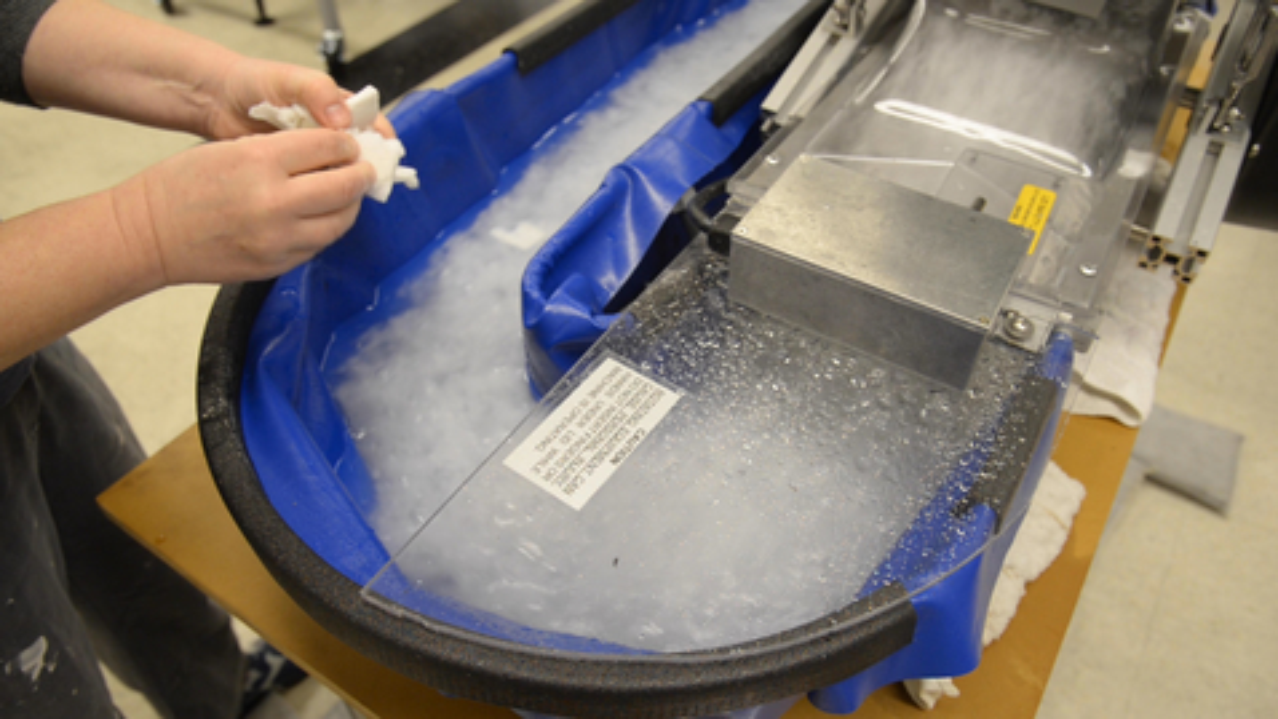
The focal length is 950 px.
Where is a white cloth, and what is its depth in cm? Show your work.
Pixel: (1019, 565)
Edges: (929, 706), (1076, 479)
Apparent span = sqrt((1076 - 929)^2 + (706 - 479)^2) = 270 px
True span: about 19.0 cm
Depth = focal length * true span / apparent span = 950 * 19.0 / 270 = 66.9 cm
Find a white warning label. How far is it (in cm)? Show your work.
Pixel: (592, 431)
Edges: (533, 482), (651, 380)
Apparent span = sqrt((651 - 533)^2 + (482 - 380)^2) = 156 px
True span: about 8.5 cm
Depth = focal length * true span / apparent span = 950 * 8.5 / 156 = 51.8 cm
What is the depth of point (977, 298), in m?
0.492
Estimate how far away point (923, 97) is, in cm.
71.1
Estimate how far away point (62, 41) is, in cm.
55.2
